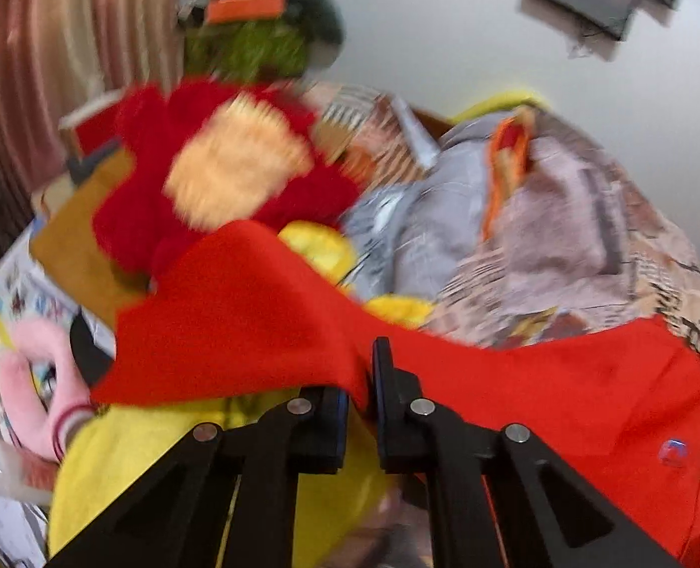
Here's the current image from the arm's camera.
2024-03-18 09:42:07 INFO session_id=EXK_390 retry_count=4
Of the spot at pixel column 406, row 32 and the spot at pixel column 141, row 119, which lies nearer to the camera? the spot at pixel column 141, row 119
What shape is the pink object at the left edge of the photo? It is curved into an arch, like an upside-down U.
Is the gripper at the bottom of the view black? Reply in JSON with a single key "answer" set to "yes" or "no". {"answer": "yes"}
Let me know the depth of the red plush toy seen at column 222, row 168. Roughly is fine. approx. 236 mm
Camera-to-spot at pixel column 342, row 90 range? Roughly is fine. approx. 663 mm
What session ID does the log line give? EXK_390
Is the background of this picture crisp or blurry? Somewhat blurry
